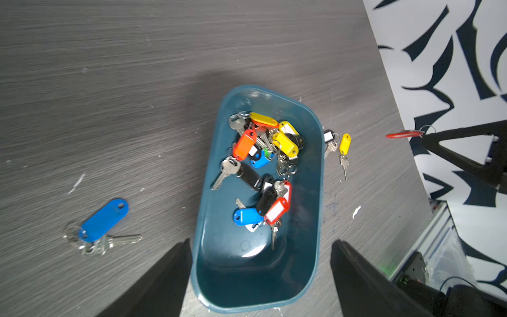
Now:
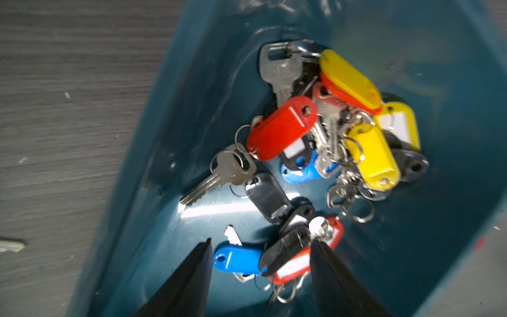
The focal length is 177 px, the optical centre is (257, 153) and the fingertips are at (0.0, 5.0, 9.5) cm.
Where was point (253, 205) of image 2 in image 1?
[244, 183]
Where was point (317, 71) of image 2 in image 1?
[250, 120]
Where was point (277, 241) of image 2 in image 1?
[259, 197]
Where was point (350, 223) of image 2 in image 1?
[292, 180]
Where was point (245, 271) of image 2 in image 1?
[252, 223]
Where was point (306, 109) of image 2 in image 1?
[251, 133]
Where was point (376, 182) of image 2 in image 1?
[292, 154]
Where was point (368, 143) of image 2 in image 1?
[280, 139]
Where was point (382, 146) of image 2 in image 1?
[286, 138]
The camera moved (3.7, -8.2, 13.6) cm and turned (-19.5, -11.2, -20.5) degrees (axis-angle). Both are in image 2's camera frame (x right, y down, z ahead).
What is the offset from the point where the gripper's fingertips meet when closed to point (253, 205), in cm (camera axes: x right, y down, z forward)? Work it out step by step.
Match in image 1: (244, 183)
Lens distortion: small
Without the rotation = (244, 183) rotated by (19.5, 11.2, 20.5) degrees = (279, 123)
Shift in y = 123 - 205 = -82 px
Pixels from centre = 123 - 153 = -30 px
Depth = (focal length * move down - pixels from centre * move ahead) / shift = (177 * (-8.2) - (-30) * 13.6) / (-82) = (-1451.4 - (-408)) / (-82) = -1043.4 / (-82) = 12.7 cm
Right of the camera ≈ -0.3 cm
Down from the camera ≈ 3.5 cm
Offset = (right, down, depth) - fingertips = (-0.3, 3.5, 12.7) - (0.0, 5.0, 9.5) = (-0.3, -1.5, 3.2) cm
Would the fingertips close on that exact spot? no
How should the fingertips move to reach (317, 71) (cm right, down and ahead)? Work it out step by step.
Match in image 1: (250, 120)
Lens distortion: small, but non-square pixels can throw off triangulation
Depth by eye ≈ 10.5 cm
Right of the camera ≈ 3.5 cm
Down from the camera ≈ -4.5 cm
Offset = (right, down, depth) - fingertips = (3.5, -4.5, 10.5) - (0.0, 5.0, 9.5) = (3.5, -9.5, 1.0) cm
Would the fingertips close on that exact spot? no
